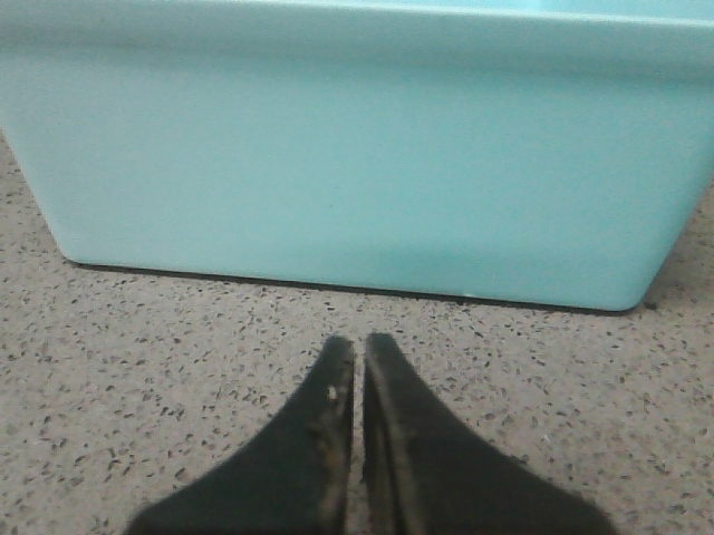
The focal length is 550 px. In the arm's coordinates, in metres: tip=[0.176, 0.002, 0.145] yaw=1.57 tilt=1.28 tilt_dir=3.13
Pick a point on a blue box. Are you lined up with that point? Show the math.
Blue box: at (357, 145)
Going straight down, the gripper lands at: (340, 508)
Error right in the picture ≈ -0.001 m
Error up in the picture ≈ 0.079 m
Picture right, in the arm's axes = (cos(yaw), sin(yaw)) = (cos(1.57), sin(1.57)) = (0.001, 1.000)
Picture up, in the arm's axes = (-sin(yaw), cos(yaw)) = (-1.000, 0.001)
Move = error right · picture right + error up · picture up = -0.001 · (0.001, 1.000) + 0.079 · (-1.000, 0.001) = (-0.079, -0.001) m
Goal = tip + move = (0.176, 0.002) + (-0.079, -0.001) = (0.097, 0.001) m
Length of the move = √((-0.079)² + (-0.001)²) = 0.079 m
Lined up (within 0.02 m)? 0.079 ≥ 0.02, so no
